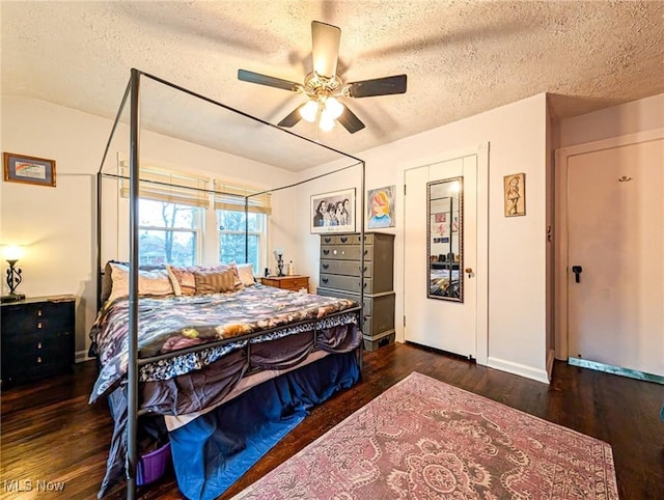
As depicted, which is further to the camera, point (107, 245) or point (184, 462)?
point (107, 245)

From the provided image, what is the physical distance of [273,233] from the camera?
4.89m

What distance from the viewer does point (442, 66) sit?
225 cm

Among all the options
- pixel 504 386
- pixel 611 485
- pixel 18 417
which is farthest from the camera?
pixel 504 386

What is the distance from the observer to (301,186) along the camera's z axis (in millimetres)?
5301

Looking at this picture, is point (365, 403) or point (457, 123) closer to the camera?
point (365, 403)

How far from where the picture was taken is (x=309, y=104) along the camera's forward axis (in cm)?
215

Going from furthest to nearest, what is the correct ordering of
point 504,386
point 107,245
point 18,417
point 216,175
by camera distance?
1. point 216,175
2. point 107,245
3. point 504,386
4. point 18,417

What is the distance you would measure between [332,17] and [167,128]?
8.57 feet

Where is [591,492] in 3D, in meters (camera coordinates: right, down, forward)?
(1.30, 1.21, 1.38)

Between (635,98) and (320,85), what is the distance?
10.1 ft

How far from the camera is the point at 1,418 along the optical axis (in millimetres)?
1950

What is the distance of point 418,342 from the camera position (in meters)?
3.60

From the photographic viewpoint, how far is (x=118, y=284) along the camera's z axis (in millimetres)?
2725

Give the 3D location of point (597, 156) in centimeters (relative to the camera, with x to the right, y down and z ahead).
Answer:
(283, -100, 295)

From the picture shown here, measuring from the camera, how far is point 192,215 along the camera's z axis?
13.0ft

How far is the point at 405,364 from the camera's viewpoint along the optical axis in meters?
2.99

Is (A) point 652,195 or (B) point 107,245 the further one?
(B) point 107,245

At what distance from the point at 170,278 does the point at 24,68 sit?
211cm

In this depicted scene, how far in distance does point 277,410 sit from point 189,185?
3.22 meters

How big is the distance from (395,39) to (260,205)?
10.7 ft

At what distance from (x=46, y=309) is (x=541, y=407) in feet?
14.4

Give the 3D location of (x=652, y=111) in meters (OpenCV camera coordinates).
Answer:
(3.06, -1.32, 2.64)
